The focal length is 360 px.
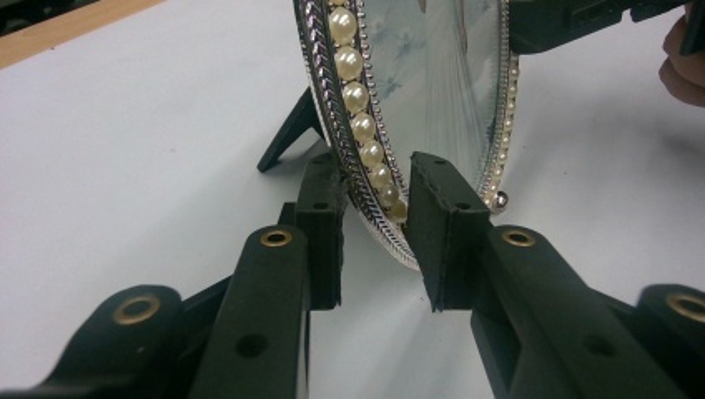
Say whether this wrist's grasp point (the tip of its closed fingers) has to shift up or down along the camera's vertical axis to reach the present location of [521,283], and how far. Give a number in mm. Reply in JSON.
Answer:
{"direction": "down", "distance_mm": 19}

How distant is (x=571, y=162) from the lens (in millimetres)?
218

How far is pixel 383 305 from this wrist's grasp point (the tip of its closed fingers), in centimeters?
7.2

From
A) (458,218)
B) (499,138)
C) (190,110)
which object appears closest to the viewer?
(458,218)

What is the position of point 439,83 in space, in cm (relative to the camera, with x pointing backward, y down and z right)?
(-11.6, -3.7, 2.8)

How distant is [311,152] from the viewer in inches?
8.52

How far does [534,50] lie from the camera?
154 mm

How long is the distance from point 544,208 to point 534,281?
15.0 centimetres

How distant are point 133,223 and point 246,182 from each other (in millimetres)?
59

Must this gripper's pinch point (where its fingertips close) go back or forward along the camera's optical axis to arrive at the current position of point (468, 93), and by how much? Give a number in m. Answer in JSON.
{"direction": "forward", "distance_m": 0.027}

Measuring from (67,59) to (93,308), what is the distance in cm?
22.2

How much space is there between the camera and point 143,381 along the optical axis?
0.157ft

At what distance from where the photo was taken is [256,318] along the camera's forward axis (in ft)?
0.18

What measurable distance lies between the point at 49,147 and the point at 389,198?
0.23m

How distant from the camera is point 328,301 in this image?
0.269 ft

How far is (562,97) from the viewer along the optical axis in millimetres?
261

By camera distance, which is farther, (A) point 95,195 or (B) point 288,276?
(A) point 95,195

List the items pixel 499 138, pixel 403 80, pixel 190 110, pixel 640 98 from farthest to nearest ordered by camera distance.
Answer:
1. pixel 640 98
2. pixel 190 110
3. pixel 499 138
4. pixel 403 80

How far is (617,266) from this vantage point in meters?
0.17

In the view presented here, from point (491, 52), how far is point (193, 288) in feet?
0.53

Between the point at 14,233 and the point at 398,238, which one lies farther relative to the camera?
the point at 14,233

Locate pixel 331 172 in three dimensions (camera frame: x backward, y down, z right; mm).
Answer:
(-95, -7, -6)

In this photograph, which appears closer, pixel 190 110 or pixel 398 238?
pixel 398 238

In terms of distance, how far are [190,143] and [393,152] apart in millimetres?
166

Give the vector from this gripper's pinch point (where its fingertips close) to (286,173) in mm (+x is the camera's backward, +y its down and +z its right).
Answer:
(-97, -10, -42)

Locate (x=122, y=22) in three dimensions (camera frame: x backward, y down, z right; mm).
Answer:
(-312, -155, -201)

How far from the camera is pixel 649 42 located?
319mm
